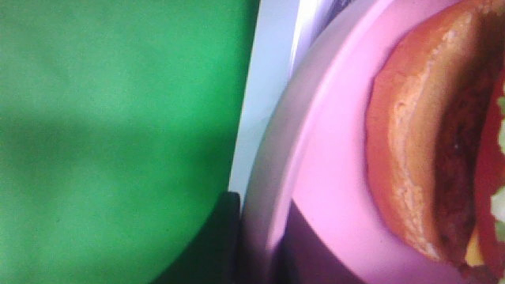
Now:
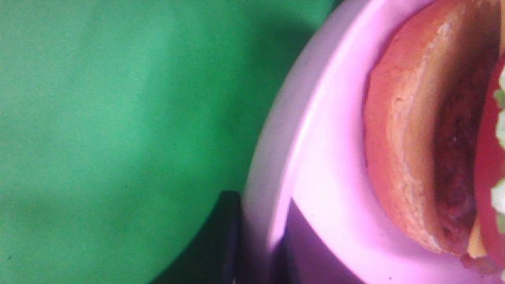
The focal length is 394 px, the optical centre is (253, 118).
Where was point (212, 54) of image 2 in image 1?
[67, 108]
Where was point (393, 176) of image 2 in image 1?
moved
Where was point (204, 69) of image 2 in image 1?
[62, 131]
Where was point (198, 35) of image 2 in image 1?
[34, 93]
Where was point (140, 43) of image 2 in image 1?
out of view
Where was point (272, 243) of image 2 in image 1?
moved
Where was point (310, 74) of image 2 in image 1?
moved
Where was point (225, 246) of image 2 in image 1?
on the gripper
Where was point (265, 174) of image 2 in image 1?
moved
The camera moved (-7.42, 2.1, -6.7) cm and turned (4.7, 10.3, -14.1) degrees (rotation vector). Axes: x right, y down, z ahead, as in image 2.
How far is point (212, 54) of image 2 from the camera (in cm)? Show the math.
Match in image 1: (67, 108)
Lens distortion: small
Without the rotation = (67, 108) rotated by (-4.7, -10.3, 14.1) degrees = (-22, 82)
Parallax in x = -22 - 212 = -234 px
Pixels from centre = -22 - 253 = -275 px
Depth = (focal length * move right - pixels from centre * move ahead) / parallax = (394 * (-7.42) - (-275) * (-6.7)) / (-234) = (-2923.48 - 1842.5) / (-234) = -4765.98 / (-234) = 20.4 cm
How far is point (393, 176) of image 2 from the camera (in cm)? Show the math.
Match in image 1: it moved, so can't triangulate
Estimated depth ≈ 13.0 cm
